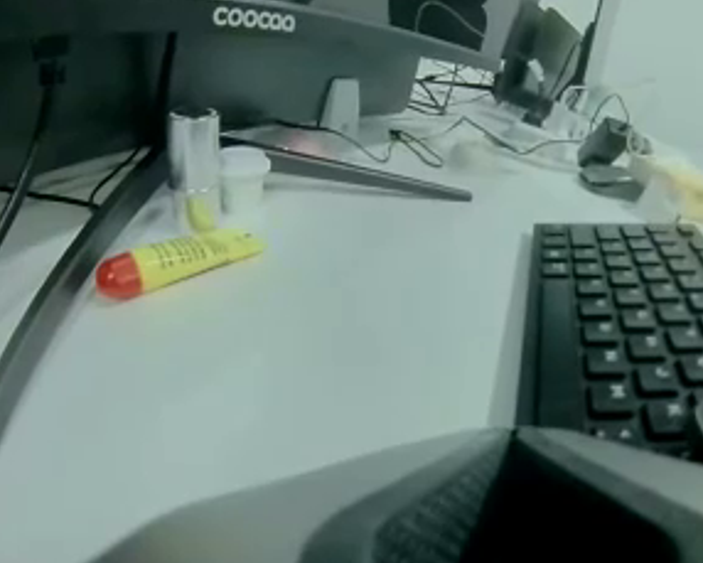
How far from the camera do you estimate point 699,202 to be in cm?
32.9

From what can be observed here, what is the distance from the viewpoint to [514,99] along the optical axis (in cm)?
60.3

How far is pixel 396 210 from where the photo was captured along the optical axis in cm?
26.4

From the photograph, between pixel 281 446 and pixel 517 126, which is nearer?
pixel 281 446

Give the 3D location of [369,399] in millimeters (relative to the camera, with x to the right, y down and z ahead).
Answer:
(5, 44, 139)

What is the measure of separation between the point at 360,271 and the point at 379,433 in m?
0.094

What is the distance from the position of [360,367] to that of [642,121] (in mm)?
2371

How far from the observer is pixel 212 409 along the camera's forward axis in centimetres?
13.3

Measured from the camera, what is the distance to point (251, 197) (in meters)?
0.234

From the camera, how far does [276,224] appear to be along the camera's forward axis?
23.1 centimetres

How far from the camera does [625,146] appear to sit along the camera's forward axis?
1.294ft

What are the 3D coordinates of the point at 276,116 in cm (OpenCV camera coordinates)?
(-7.3, -14.2, 32.9)

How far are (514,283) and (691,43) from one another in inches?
94.27

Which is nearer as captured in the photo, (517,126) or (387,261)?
(387,261)

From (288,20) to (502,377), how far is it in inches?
7.66

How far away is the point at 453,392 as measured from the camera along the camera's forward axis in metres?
0.142

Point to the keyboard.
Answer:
[662,335]

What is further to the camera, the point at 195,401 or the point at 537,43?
the point at 537,43
